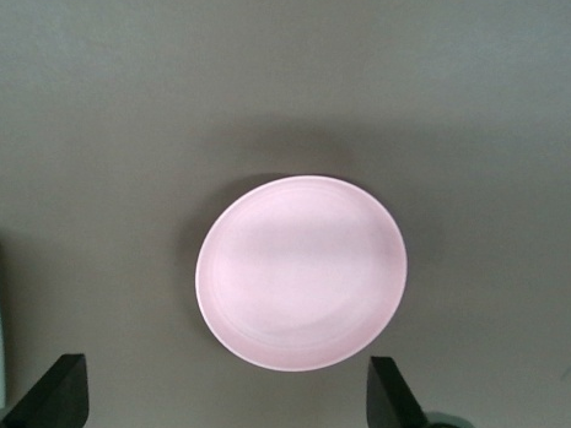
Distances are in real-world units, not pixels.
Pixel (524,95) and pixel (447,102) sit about 3 inches from each other.
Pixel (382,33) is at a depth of 17 inches.
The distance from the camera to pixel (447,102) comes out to 18 inches.
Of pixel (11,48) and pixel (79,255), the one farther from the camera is pixel (79,255).
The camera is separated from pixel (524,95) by 18 inches.
